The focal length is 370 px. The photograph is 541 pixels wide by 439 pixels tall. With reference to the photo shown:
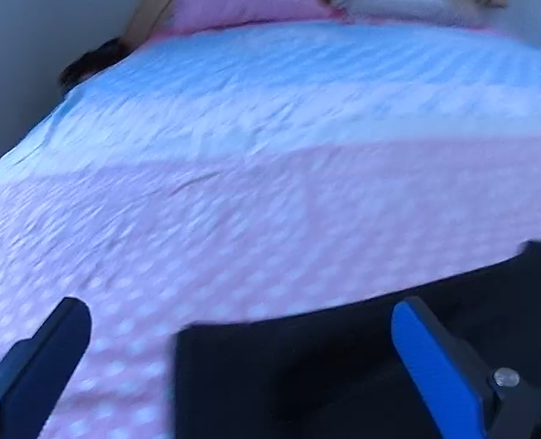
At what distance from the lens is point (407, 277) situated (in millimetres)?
247

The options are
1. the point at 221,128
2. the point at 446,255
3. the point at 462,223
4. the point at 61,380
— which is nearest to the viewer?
the point at 61,380

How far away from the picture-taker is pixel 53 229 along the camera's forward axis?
0.308 m

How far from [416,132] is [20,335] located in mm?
462

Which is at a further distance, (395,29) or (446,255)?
(395,29)

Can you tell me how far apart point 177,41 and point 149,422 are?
1.293m

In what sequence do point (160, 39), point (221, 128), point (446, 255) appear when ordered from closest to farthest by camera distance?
point (446, 255), point (221, 128), point (160, 39)

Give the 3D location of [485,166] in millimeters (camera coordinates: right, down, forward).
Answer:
(244, -55, 360)

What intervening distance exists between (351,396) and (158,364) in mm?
111

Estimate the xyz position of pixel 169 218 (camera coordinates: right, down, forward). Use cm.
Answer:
(-9.0, -0.1, 31.8)

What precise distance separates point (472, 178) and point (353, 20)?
119.6cm

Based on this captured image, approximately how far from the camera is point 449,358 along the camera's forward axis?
78 mm

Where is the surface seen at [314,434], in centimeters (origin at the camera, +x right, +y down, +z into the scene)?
(2.3, 10.2, 15.3)

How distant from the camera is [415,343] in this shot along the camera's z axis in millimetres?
97

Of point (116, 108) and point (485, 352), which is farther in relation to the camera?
point (116, 108)

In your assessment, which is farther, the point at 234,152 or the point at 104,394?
the point at 234,152

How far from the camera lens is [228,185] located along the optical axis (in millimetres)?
358

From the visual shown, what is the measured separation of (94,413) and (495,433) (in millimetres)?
196

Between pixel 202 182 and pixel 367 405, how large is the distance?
10.51 inches

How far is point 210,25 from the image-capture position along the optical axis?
1.250m

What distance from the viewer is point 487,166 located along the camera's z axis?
14.17 inches

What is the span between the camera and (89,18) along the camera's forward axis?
1.592 m

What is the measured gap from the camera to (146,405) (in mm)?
178
